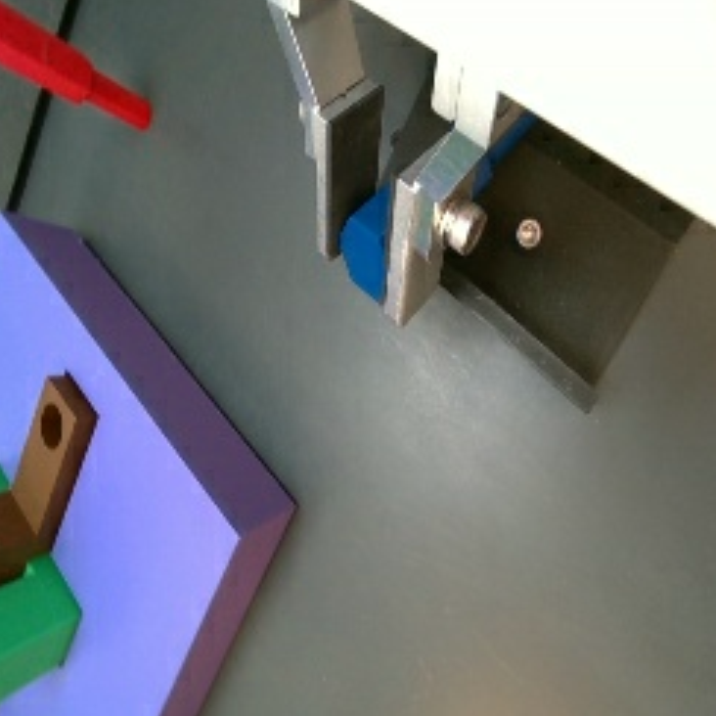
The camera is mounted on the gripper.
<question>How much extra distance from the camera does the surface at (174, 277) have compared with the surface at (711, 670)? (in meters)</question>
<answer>0.111</answer>
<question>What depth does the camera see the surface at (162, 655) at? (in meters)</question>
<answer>0.223</answer>
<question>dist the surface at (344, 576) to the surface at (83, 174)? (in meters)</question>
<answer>0.282</answer>
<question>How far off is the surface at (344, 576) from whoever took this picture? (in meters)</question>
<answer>0.243</answer>
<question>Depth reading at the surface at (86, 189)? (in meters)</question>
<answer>0.326</answer>
